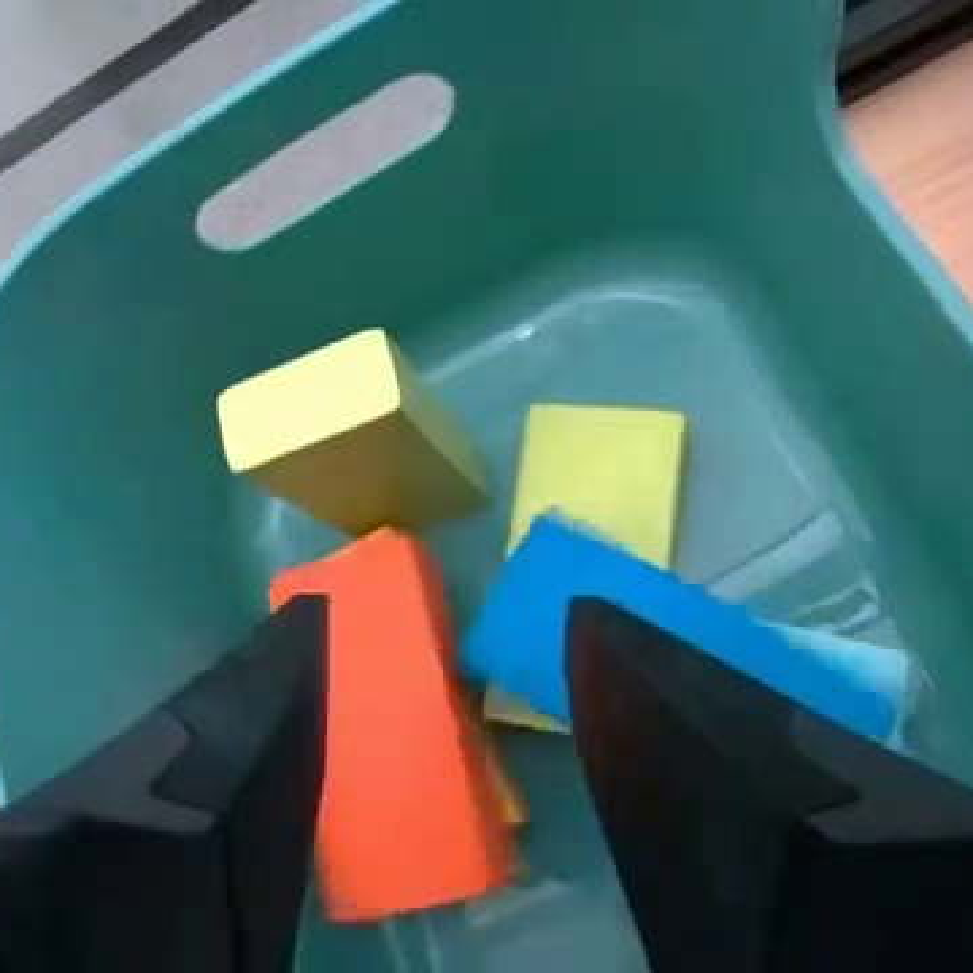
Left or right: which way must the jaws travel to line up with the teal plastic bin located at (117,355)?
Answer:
It's left for the teal plastic bin located at (117,355).
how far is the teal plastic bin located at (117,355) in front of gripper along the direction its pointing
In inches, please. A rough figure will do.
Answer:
The teal plastic bin located at (117,355): 2 in.
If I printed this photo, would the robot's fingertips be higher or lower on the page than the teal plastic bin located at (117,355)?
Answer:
In the photo, the robot's fingertips appear lower than the teal plastic bin located at (117,355).
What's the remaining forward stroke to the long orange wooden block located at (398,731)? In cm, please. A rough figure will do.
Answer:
The long orange wooden block located at (398,731): 3 cm.
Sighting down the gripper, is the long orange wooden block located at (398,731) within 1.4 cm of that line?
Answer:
No
